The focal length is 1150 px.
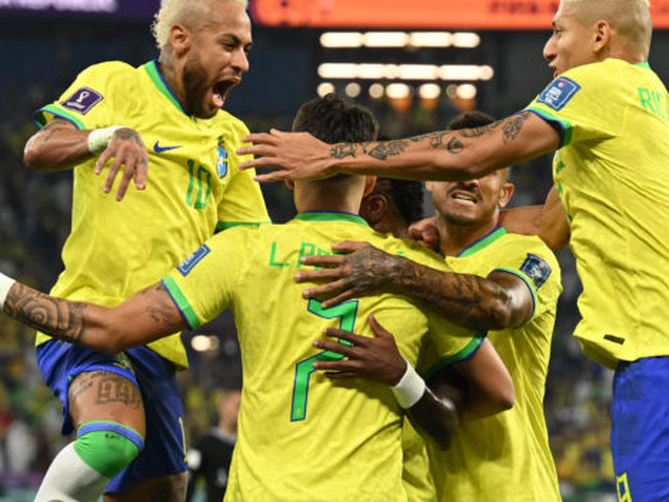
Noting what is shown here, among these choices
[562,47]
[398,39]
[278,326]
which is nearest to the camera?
[278,326]

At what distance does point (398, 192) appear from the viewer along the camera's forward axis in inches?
194

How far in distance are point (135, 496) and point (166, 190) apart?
1.39 meters

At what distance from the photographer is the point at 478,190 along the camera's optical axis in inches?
192

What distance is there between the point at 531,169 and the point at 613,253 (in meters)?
23.2

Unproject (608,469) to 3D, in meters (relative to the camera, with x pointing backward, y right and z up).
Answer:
(-17.01, 4.04, -3.23)

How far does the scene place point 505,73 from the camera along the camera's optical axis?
29.3 meters

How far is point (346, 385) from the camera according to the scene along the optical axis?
3779mm

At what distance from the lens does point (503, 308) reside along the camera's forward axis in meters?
4.00

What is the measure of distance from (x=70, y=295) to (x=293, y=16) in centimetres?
2227

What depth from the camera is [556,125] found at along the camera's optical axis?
14.0 feet

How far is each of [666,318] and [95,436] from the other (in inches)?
88.1

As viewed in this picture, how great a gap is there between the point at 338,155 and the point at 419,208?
116 centimetres

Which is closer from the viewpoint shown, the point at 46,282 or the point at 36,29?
the point at 46,282

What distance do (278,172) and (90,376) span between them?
1.39 metres

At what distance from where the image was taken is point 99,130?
441cm

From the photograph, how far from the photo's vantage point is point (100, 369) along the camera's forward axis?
187 inches

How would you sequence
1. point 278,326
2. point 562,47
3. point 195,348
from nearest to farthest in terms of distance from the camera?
point 278,326 → point 562,47 → point 195,348

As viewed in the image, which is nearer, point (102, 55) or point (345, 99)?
point (345, 99)

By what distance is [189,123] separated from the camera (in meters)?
5.21

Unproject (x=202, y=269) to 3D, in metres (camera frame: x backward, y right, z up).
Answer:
(-3.87, -0.44, -0.06)

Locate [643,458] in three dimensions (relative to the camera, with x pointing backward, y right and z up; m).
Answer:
(-4.31, 1.16, -0.77)
